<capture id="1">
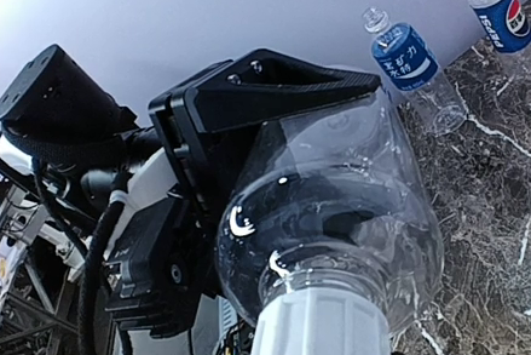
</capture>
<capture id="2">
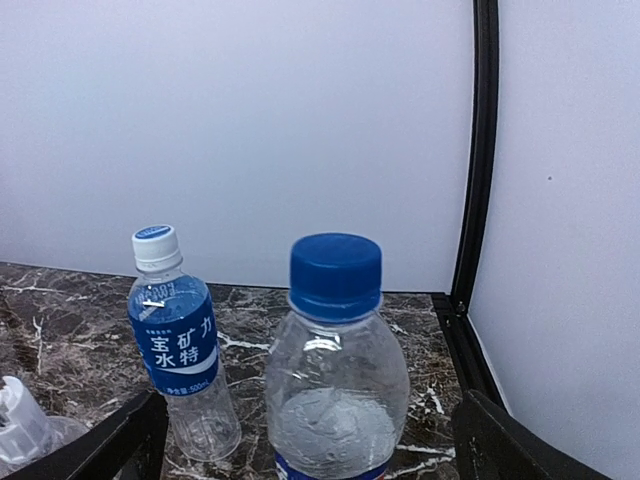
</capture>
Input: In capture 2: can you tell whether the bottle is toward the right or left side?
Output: left
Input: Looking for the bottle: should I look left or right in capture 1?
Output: right
